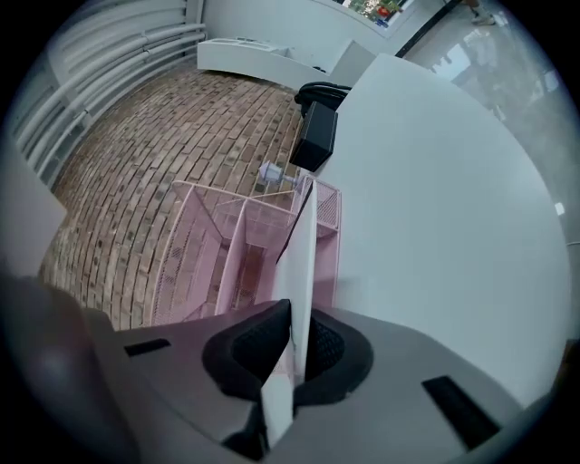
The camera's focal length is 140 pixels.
Are the camera and pixel [239, 185] separated by more than 100cm? (Y/N) -> N
How much farther from the camera is pixel [304, 158] than pixel [358, 210]? Answer in a sentence. -> That's about 19.4cm.
Please determine whether pixel [216, 259] is closer to the camera than pixel [243, 154]. (Y/N) -> Y
Quick one: depth of pixel [240, 188]? Answer in a sentence. -> It's 56.1cm away.
Not the pixel distance, the real one: how far is pixel [304, 158] from pixel [243, 154]? Tell me briefly. -> ~38.4cm
Next, the distance between pixel [240, 188] and pixel [216, 259]. Answer in a sentence. -> I get 31.6cm.
please estimate depth for pixel [407, 188]
Answer in a sentence. -> It's 12.6cm away.
